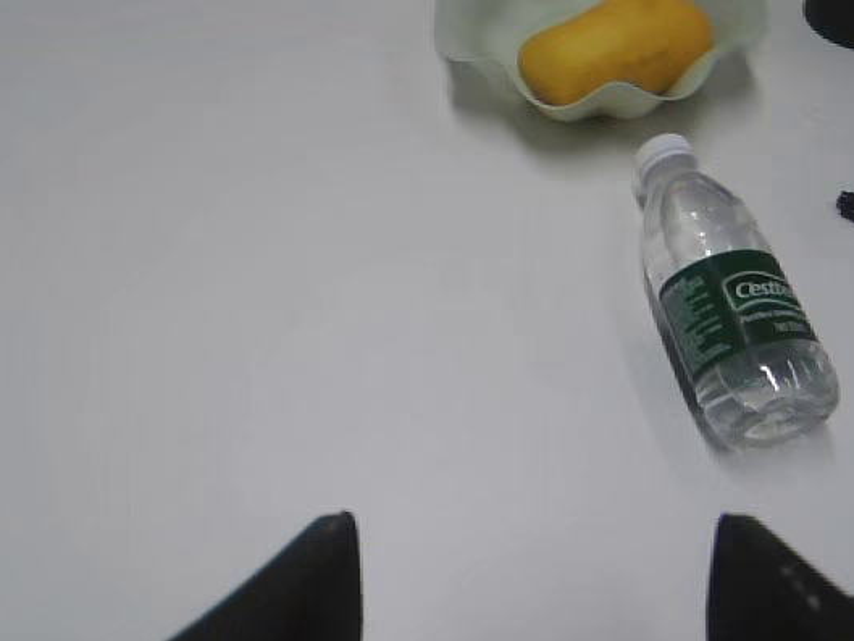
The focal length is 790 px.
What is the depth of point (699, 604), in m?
0.333
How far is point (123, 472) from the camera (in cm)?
36.3
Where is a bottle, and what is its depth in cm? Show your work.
Location: (751, 356)
Endpoints: (658, 315), (778, 262)
Size in pixels = √((778 − 658)² + (315 − 262)²) = 131 px
Real size ≈ 6.0 cm
Depth = focal length × real size ÷ size in pixels = 790 × 6.0 ÷ 131 = 36.2 cm
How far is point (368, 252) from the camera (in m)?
0.436
